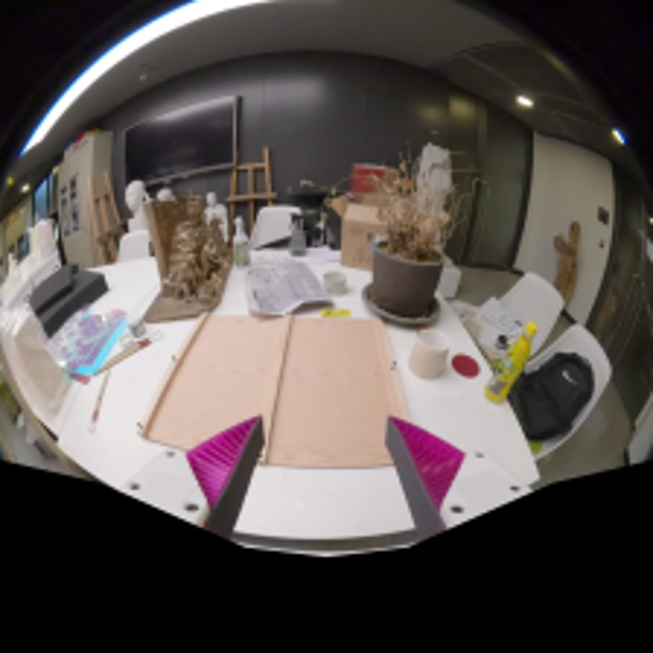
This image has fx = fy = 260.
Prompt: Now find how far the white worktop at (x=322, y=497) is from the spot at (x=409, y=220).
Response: My estimate is 76.1 centimetres.

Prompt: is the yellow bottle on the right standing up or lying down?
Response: standing upright, leaning in the view

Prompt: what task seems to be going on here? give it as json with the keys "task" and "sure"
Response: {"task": "maybe handling the hinged-looking wooden board on the table, but the gripper isn't holding anything yet", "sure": false}

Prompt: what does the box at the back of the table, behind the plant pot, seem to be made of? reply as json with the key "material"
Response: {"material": "cardboard"}

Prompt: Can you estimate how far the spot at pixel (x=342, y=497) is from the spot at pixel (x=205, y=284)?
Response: It's about 76.5 centimetres.

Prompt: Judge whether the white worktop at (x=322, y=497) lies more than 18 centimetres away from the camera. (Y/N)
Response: Y.

